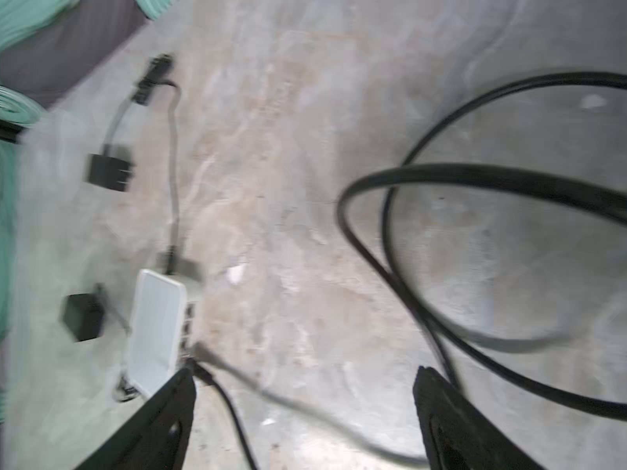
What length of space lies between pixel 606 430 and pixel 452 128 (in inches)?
6.20

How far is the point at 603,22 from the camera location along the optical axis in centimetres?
13.6

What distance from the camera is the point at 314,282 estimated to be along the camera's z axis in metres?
0.198

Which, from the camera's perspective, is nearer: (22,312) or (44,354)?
(44,354)

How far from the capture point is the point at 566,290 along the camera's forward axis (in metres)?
0.136

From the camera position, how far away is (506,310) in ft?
0.479

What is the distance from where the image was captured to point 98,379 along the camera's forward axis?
0.320 m

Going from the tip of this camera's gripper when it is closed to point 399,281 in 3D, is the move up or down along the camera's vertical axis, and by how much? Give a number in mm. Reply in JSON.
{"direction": "up", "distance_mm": 22}

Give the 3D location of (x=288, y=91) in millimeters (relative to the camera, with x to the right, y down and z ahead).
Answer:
(-21, -114, 221)

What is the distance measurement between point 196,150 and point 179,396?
24.2 cm

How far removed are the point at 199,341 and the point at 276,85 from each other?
22.9 centimetres

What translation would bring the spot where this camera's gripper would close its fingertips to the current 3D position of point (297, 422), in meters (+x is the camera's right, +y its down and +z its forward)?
(-0.008, 0.080, 0.101)

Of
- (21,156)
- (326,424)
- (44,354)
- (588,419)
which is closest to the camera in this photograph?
(588,419)

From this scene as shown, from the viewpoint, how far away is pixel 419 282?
0.544 ft

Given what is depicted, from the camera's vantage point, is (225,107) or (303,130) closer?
(303,130)

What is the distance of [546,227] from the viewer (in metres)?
0.141

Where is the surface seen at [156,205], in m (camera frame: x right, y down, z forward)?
(-0.177, -0.031, 0.292)

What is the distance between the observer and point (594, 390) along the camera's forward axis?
0.129 m

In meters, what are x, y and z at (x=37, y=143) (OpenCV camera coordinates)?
(-0.513, -0.158, 0.470)

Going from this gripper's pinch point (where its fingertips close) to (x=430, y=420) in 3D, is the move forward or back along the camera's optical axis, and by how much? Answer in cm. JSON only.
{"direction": "back", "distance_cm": 2.3}

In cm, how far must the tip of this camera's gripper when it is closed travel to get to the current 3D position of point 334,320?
9.6

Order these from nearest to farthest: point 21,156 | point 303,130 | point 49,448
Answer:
point 303,130, point 49,448, point 21,156

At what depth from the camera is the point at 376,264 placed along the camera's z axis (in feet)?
0.584

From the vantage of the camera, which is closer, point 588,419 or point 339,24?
point 588,419

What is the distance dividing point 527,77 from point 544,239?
8.4 centimetres

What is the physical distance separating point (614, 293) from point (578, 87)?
0.097 metres

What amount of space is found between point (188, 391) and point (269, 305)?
13.0cm
